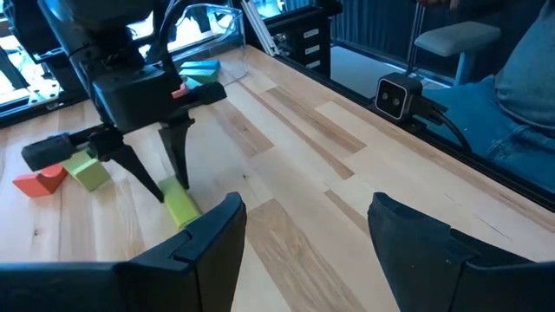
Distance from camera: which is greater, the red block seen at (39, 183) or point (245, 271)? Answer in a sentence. The red block seen at (39, 183) is further away.
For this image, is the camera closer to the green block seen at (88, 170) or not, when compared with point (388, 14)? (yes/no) yes
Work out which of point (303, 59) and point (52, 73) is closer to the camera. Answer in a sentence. Point (52, 73) is the nearer one.
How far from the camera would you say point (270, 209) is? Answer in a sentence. Its depth is about 28.5cm.
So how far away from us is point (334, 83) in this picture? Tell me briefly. Estimated at 45.7cm.
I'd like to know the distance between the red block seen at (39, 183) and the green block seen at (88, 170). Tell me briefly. ~6.0cm
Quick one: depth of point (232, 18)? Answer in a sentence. The camera is 48.7cm from point (232, 18).
